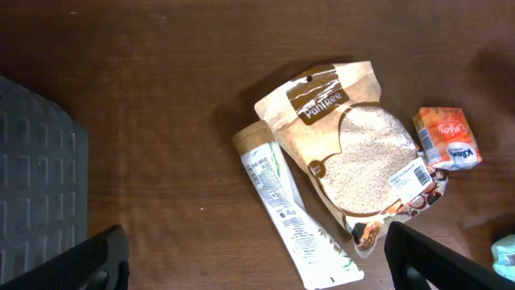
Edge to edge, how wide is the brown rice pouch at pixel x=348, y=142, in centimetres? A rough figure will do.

13

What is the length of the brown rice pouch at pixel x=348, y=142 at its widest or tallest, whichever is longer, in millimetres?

224

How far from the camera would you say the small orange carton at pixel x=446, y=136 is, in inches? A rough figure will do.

12

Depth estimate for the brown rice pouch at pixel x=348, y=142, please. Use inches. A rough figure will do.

13

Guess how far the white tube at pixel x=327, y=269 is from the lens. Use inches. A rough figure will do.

12

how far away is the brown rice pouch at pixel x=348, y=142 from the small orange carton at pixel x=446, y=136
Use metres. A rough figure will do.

0.11

